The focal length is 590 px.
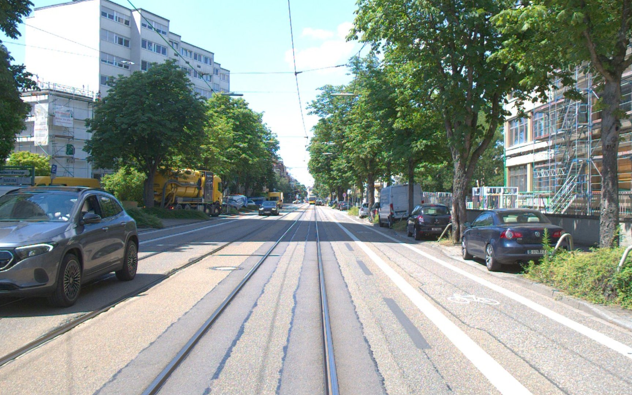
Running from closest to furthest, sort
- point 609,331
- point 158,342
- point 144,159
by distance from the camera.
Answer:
point 158,342, point 609,331, point 144,159

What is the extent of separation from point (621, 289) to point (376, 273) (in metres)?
4.85

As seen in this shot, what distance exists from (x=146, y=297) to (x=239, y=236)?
1483cm

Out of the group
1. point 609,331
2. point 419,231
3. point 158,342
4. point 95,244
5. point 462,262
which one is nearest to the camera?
point 158,342

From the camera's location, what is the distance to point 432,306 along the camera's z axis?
858cm

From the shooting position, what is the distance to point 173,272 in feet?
40.9

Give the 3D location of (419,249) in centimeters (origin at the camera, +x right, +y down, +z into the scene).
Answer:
(349, 167, 1981)

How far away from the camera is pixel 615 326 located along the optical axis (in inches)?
304

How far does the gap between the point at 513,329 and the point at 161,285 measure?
6002 mm

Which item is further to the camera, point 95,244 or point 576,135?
point 576,135

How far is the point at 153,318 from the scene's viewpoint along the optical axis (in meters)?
7.51

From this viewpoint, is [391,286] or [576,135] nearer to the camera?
[391,286]

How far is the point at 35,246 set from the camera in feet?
27.0

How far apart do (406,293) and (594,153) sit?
3291cm

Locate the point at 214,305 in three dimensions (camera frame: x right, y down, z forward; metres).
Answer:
(-1.45, 1.48, 8.49)

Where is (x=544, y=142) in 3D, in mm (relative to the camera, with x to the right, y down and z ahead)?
(18000, -4125, 46101)

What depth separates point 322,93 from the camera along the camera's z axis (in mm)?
51312

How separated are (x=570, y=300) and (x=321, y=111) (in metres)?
43.8

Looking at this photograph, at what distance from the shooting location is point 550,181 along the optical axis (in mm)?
41202

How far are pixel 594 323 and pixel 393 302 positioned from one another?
2788mm

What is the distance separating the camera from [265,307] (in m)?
8.35

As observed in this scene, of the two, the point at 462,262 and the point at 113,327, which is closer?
the point at 113,327

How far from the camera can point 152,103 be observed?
40.4 metres
